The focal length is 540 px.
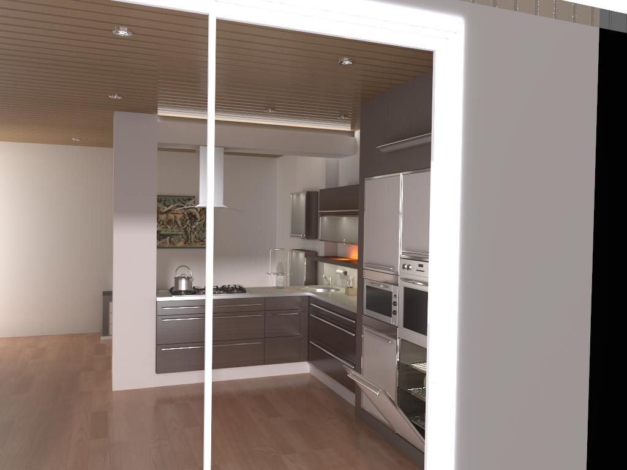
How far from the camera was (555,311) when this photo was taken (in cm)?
275

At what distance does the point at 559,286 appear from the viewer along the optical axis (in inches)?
109

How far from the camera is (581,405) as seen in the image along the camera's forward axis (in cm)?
284

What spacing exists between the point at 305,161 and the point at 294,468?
14.3 ft

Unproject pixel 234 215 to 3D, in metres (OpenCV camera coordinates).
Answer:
(-1.26, -0.31, 8.62)

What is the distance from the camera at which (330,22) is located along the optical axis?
2326 millimetres

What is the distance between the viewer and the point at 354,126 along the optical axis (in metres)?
5.86

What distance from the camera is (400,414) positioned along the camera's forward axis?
3389mm

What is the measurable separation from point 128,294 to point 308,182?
280 centimetres

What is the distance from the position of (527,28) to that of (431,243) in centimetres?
115

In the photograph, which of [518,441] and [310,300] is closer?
[518,441]

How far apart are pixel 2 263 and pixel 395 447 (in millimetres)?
6090

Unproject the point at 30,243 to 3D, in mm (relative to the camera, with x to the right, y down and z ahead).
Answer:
(-3952, 116, 7594)

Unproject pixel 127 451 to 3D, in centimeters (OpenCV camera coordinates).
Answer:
(-134, 156, 389)

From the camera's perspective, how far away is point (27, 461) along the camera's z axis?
12.2ft

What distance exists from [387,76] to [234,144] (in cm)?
226

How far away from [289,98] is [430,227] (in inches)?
94.9

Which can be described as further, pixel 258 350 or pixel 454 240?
pixel 258 350

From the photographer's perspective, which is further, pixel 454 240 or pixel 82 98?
pixel 82 98

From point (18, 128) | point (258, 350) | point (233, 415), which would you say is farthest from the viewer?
point (18, 128)

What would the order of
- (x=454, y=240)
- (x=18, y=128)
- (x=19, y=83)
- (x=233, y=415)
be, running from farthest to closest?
(x=18, y=128), (x=233, y=415), (x=19, y=83), (x=454, y=240)

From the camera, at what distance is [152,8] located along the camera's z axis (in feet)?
8.70

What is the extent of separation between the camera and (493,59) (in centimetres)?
257
